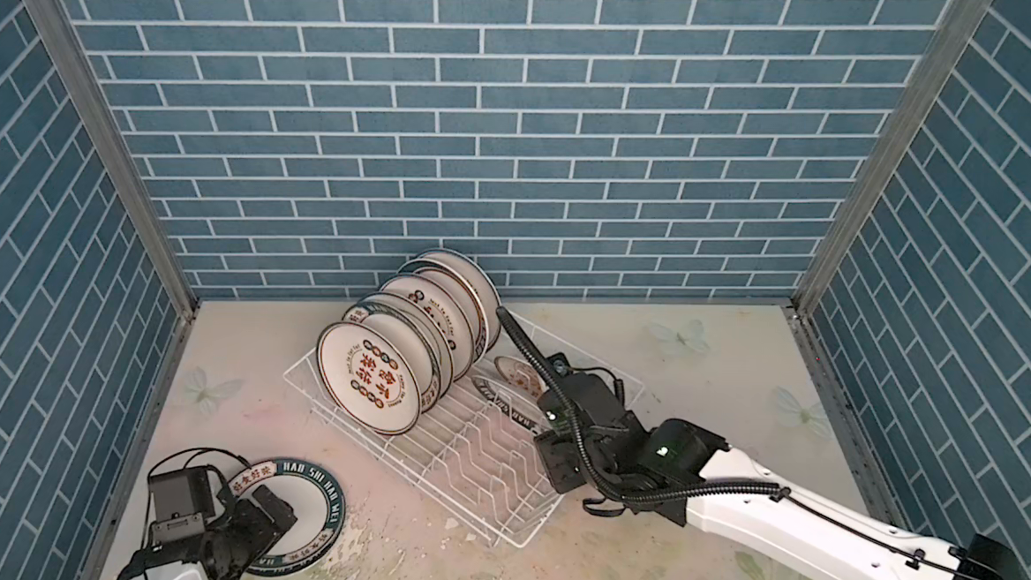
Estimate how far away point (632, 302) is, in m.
1.288
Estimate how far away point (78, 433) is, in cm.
93.8
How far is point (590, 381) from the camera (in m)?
0.603
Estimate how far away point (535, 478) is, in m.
0.974
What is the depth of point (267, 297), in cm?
126.8
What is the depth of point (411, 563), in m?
0.912
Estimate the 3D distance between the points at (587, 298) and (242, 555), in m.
0.800
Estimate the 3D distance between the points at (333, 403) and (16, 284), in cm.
45.1
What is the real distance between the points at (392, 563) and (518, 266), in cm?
58.5
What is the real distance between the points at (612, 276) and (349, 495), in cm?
63.2
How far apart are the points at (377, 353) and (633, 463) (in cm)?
50.0
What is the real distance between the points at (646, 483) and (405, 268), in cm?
61.7
